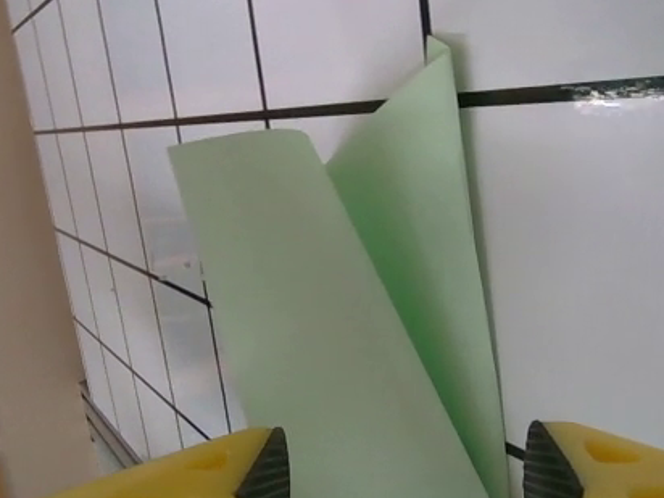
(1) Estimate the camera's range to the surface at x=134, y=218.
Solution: ~44.4cm.
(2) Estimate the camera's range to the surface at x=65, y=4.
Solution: ~46.7cm.
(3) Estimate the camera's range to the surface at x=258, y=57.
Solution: ~25.2cm.
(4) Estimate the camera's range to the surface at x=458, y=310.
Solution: ~18.7cm.
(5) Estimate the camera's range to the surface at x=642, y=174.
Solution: ~12.8cm.
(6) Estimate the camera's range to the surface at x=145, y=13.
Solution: ~34.2cm.
